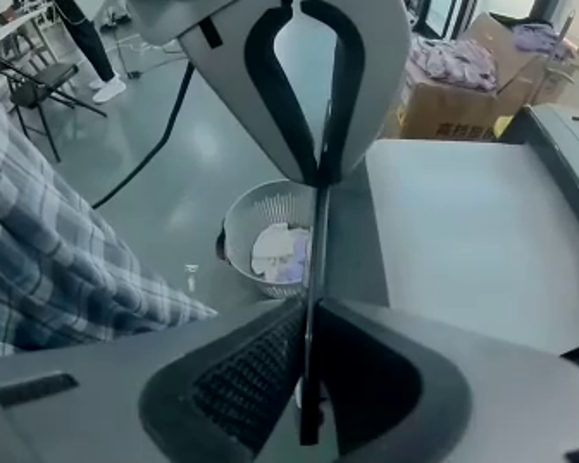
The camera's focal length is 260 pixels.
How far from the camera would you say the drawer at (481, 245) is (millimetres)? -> 146 millimeters
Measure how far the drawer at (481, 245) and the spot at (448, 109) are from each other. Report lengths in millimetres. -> 1013 millimeters
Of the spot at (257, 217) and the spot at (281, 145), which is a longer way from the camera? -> The spot at (257, 217)
